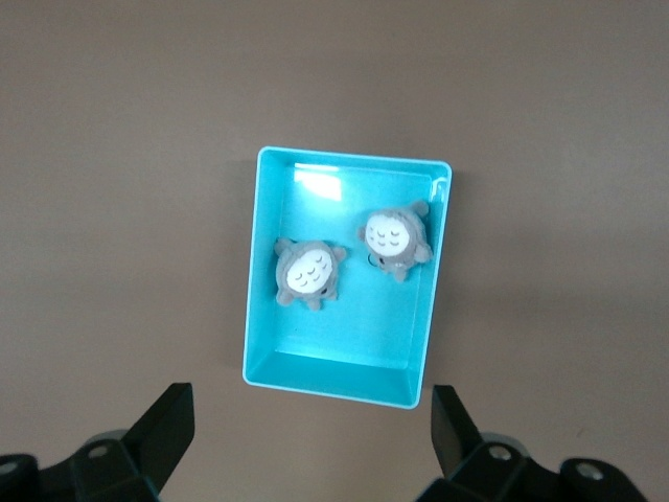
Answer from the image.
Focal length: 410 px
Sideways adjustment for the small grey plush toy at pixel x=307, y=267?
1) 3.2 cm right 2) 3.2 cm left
2)
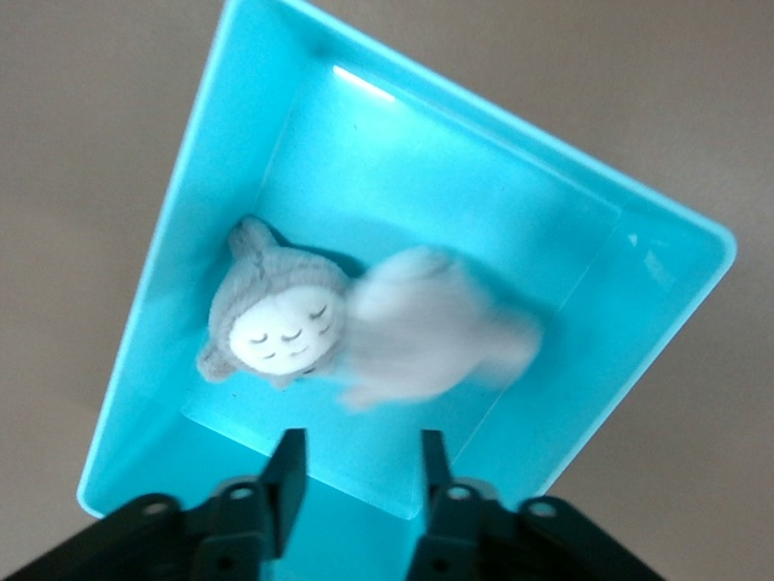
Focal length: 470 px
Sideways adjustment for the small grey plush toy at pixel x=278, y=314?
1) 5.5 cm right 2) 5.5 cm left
2)
